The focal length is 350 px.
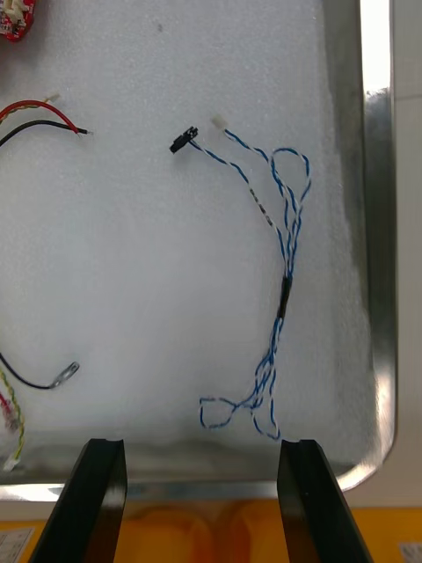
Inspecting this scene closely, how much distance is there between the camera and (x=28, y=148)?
0.561 feet

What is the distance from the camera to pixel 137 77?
6.22 inches

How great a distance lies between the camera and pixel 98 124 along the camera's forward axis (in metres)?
0.165

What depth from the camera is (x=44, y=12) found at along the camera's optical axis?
15.6cm

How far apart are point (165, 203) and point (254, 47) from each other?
0.079m

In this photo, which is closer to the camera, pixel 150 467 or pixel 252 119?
pixel 252 119

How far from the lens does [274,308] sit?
174 mm

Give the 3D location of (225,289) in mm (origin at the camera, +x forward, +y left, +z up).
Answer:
(175, -11, -4)

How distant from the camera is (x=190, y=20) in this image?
15.0cm

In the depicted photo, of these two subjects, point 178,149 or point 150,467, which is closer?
point 178,149

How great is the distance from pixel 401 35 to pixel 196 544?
0.285m

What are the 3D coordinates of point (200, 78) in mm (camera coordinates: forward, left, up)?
(155, 2, 91)

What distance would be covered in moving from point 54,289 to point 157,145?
0.093m

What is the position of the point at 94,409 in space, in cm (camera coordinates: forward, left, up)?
(19.7, 6.2, -7.3)

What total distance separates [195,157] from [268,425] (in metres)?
0.143

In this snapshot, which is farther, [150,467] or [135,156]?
[150,467]

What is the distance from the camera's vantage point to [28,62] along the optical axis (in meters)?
0.162

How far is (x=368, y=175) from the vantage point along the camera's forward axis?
0.139m

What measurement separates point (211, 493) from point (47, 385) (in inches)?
4.22

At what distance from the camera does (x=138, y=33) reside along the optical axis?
154 millimetres

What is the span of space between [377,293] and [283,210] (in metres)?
0.055
